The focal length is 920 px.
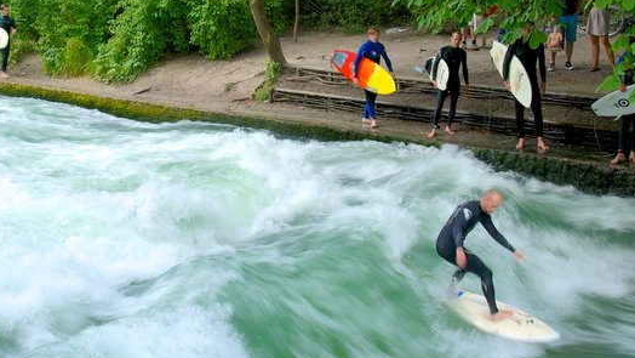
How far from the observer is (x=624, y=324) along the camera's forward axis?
9588 millimetres

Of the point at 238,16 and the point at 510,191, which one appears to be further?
the point at 238,16

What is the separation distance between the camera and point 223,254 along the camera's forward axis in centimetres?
1066

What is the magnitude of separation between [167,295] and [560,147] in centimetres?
656

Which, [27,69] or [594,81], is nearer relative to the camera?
[594,81]

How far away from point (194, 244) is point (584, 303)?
4.68 m

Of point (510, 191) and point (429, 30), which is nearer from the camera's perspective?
point (510, 191)

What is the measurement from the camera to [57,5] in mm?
21766

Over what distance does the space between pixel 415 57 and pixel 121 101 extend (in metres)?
5.84

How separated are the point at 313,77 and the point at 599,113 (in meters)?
6.31

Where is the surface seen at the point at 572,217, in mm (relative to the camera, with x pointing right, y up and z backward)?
(3140, -487, -11801)

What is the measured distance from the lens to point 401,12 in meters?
21.4

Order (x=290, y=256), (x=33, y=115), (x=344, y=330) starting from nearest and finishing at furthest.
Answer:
(x=344, y=330)
(x=290, y=256)
(x=33, y=115)

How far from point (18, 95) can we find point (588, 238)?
1356cm

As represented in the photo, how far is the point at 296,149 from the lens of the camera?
1474 centimetres

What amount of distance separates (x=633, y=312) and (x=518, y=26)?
3.64m

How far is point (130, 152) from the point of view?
15.2m

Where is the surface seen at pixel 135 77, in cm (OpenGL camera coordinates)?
(-399, 223, -1995)

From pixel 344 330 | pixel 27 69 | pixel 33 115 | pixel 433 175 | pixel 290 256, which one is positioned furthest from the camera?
pixel 27 69

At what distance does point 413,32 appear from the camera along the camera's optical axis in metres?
20.4

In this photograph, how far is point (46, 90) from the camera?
775 inches

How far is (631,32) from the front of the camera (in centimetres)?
1041

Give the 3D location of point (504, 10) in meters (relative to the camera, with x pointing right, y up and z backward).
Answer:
(2.26, 2.05, -11.60)
